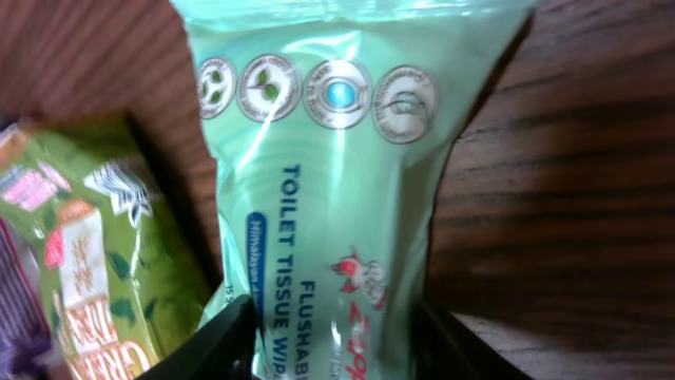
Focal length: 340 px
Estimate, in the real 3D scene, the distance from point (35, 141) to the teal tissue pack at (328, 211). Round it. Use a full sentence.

Point (35, 141) and the teal tissue pack at (328, 211) sit about 11 cm from each other.

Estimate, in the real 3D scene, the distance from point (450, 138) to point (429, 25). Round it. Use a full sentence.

Point (450, 138) and point (429, 25) sit about 3 cm from each other.

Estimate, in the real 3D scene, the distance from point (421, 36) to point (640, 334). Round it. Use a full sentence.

Point (421, 36) and point (640, 334) sit about 9 cm from each other.

